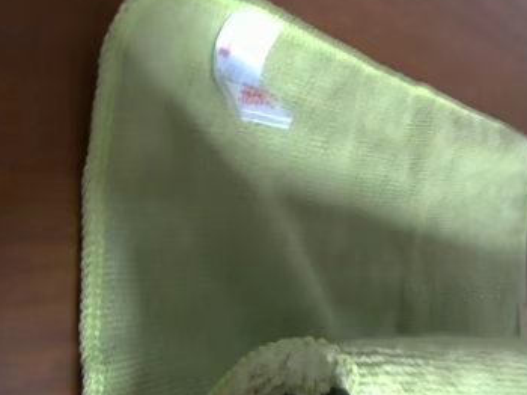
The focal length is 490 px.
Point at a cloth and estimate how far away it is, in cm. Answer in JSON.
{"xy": [332, 229], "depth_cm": 20.3}
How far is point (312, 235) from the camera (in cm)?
19.5
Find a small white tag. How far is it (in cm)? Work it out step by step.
Position in the image: (252, 30)
Edge pixels: (243, 11), (255, 120)
Apparent size = √((255 - 243)² + (120 - 11)²) = 110 px
Physical size ≈ 3.6 cm
Depth = focal length × physical size / apparent size = 490 × 3.6 / 110 = 16.0 cm
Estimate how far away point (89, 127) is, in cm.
13.1
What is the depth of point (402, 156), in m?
0.234
